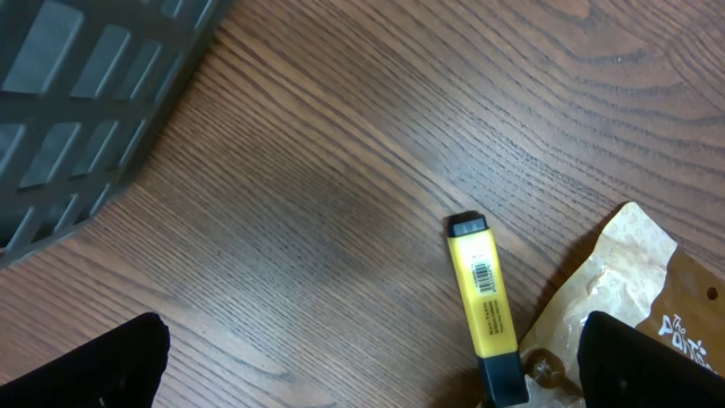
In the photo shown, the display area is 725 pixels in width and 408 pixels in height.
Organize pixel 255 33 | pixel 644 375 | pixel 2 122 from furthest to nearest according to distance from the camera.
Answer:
pixel 255 33
pixel 2 122
pixel 644 375

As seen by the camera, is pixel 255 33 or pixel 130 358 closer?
pixel 130 358

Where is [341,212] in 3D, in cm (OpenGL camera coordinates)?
(-1.4, -0.4, -22.3)

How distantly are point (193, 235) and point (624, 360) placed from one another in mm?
221

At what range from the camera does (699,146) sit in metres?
0.212

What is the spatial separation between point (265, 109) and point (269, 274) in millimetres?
101

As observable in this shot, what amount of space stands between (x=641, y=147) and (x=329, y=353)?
0.228 m

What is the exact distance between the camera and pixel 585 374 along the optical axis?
0.303 feet

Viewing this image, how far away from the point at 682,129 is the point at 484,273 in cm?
14.2

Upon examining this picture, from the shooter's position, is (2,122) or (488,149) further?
(488,149)

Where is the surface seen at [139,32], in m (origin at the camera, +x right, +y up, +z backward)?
(-0.078, 0.060, -0.126)

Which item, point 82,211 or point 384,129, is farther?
point 384,129

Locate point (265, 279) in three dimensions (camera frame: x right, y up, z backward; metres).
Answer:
(-0.063, -0.046, -0.232)

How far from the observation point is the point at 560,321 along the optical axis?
0.704ft

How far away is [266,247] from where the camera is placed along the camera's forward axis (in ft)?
0.749

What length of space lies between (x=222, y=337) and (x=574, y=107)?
259 mm

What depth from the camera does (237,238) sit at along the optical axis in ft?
0.746

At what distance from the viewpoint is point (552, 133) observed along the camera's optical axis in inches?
8.35

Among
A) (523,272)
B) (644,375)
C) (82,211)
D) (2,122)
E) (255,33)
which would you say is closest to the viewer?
(644,375)

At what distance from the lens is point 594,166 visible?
8.46 inches

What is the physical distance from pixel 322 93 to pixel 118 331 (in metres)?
0.163

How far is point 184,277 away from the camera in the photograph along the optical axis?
0.764 ft

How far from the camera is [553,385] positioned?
0.707 feet
